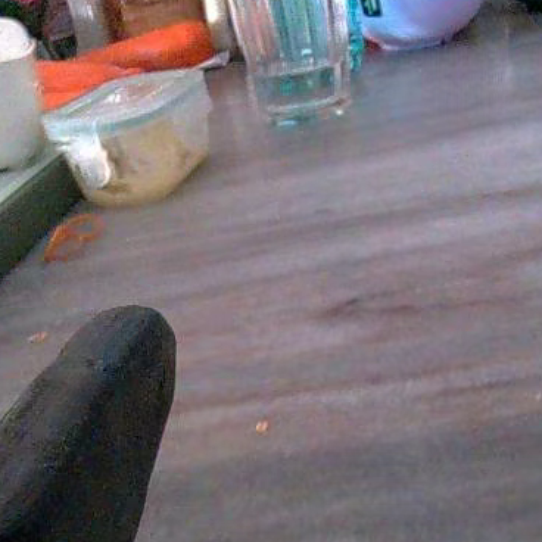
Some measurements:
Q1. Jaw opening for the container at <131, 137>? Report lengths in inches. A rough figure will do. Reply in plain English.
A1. Measured across, the container at <131, 137> comes to 3 in.

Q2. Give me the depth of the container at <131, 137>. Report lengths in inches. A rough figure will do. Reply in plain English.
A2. Along the camera's viewing axis, the container at <131, 137> is 11 in out.

